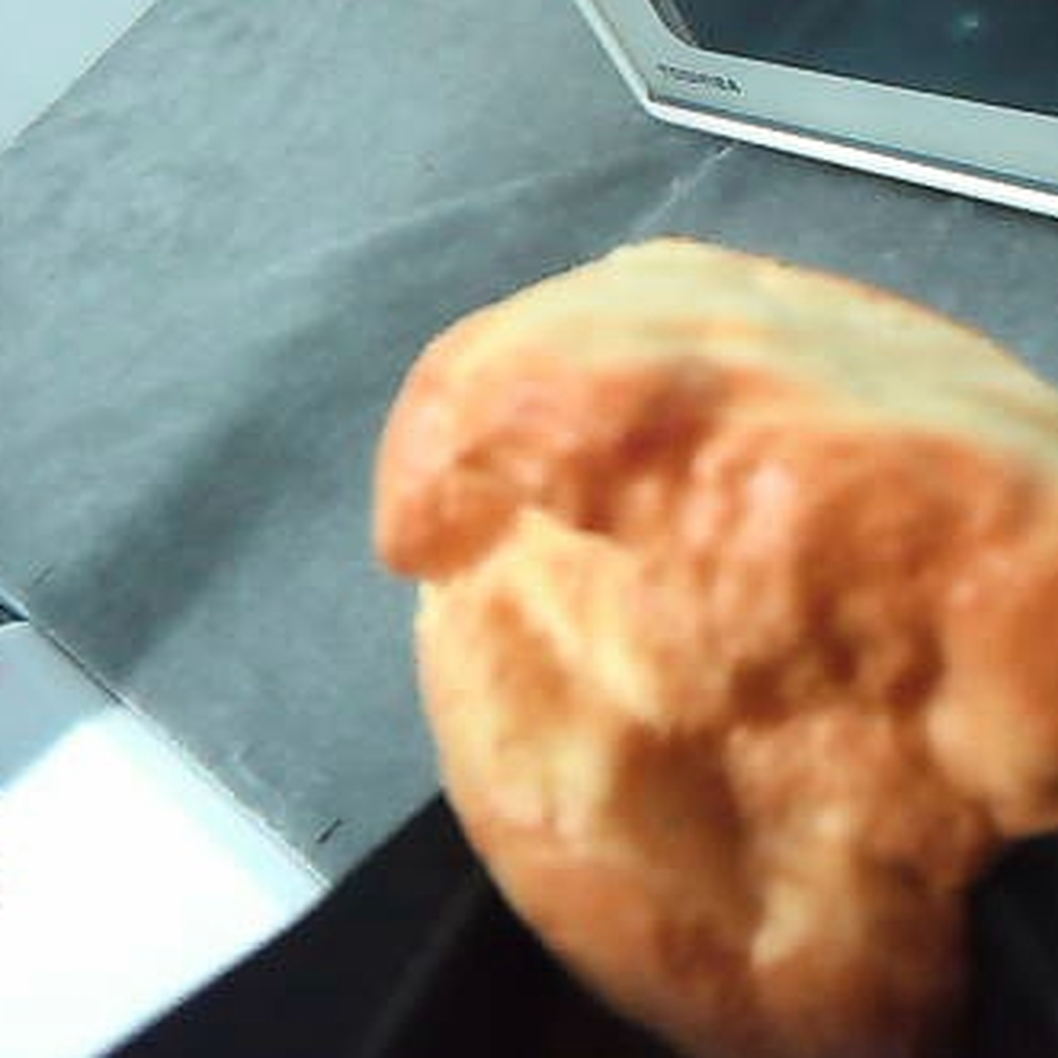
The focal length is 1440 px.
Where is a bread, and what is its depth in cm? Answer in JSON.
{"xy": [799, 623], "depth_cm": 7.9}
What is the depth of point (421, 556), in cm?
8.7
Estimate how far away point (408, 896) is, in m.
0.089
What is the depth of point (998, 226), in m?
0.495
